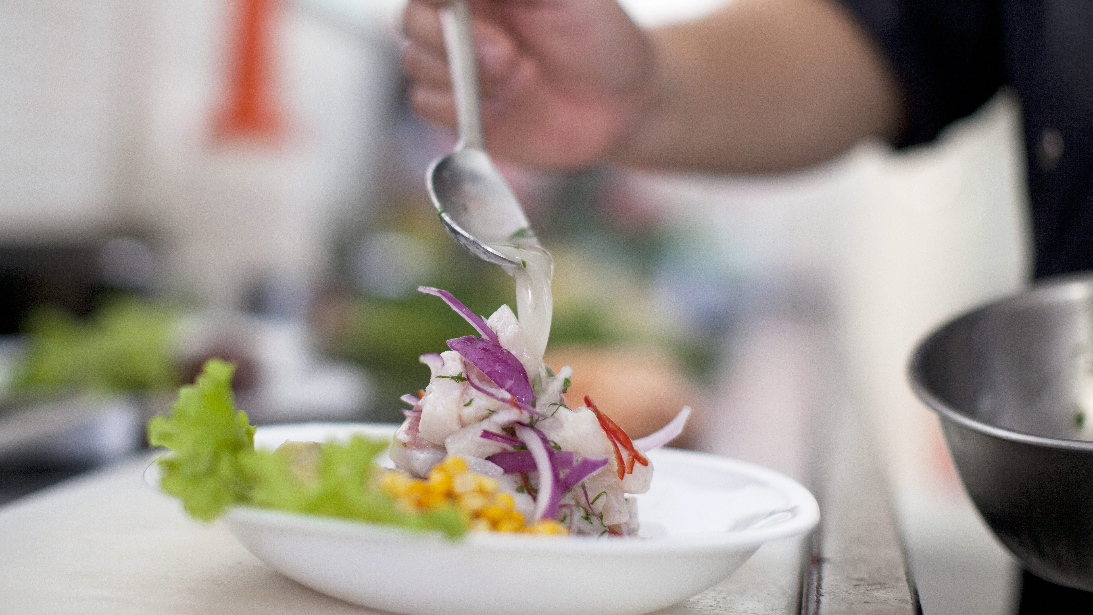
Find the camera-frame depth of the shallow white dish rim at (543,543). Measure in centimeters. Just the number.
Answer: 37.4
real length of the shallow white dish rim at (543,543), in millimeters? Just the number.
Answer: 209
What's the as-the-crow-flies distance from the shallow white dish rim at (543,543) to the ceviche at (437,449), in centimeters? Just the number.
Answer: 9.9
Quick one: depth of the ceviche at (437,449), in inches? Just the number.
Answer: 18.2
